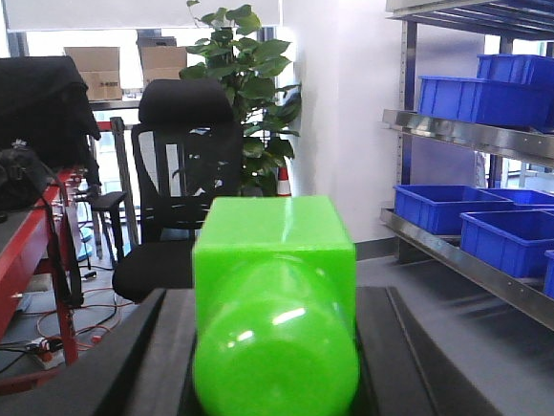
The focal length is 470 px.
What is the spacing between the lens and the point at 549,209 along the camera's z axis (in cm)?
208.9

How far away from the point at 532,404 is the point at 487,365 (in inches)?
8.03

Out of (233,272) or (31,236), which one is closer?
(233,272)

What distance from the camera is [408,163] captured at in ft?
7.970

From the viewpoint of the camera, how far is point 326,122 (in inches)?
95.67

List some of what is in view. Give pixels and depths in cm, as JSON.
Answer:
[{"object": "bright green block", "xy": [275, 312], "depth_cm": 7.7}, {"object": "higher shelf", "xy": [458, 128], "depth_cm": 183.1}]

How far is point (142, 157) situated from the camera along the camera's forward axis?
75.39 inches

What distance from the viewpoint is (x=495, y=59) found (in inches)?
85.48

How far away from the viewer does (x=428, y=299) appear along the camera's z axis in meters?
2.205

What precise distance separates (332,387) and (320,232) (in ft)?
0.098

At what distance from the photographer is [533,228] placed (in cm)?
202.6

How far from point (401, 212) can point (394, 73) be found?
2.285 ft

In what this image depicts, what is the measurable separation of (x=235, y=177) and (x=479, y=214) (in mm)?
1023

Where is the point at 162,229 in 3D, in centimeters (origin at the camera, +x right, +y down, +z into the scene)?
(-48.5, 8.9, 199.9)

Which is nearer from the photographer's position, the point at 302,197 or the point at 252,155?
the point at 302,197

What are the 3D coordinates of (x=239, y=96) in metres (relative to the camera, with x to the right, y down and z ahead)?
(-0.203, -0.601, 2.500)

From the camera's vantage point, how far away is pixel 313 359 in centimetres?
7.6

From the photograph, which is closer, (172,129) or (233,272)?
(233,272)
